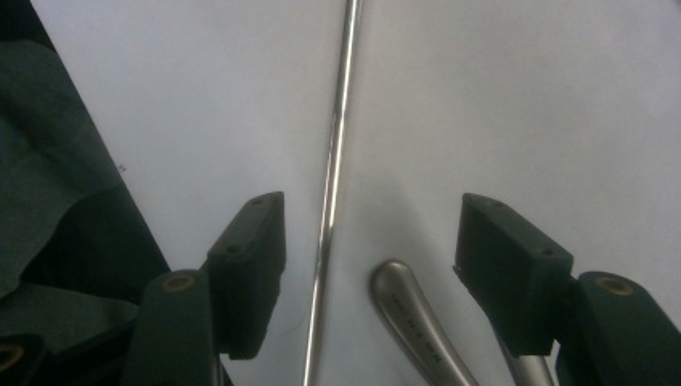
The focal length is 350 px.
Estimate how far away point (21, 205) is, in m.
0.17
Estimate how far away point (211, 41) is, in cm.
14.0
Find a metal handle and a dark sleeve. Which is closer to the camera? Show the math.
Metal handle: at (410, 320), depth ≈ 12.7 cm
Dark sleeve: at (48, 200), depth ≈ 17.2 cm
Compare the depths: 12.7 < 17.2
Closer: metal handle
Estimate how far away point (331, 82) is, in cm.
13.8
